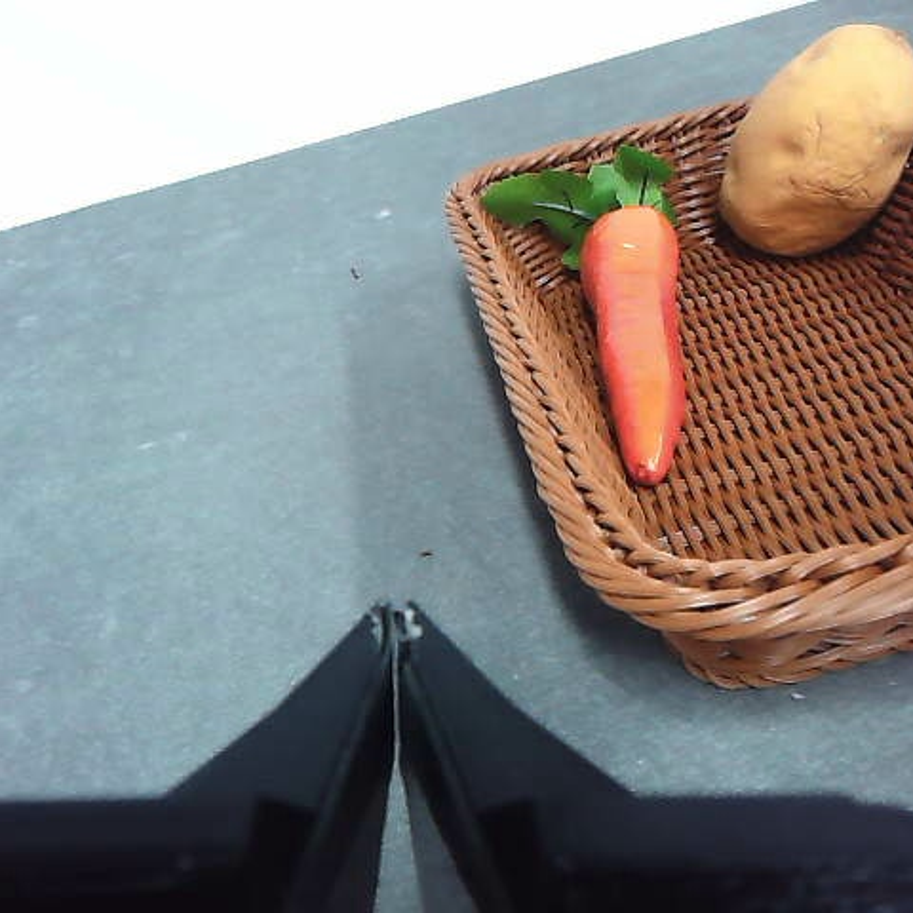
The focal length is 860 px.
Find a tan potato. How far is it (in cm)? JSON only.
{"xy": [822, 143], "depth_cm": 32.7}
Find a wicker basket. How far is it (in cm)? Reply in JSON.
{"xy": [763, 518], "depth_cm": 25.8}
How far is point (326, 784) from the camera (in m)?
0.080
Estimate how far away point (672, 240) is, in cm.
34.4
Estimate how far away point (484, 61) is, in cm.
71.0
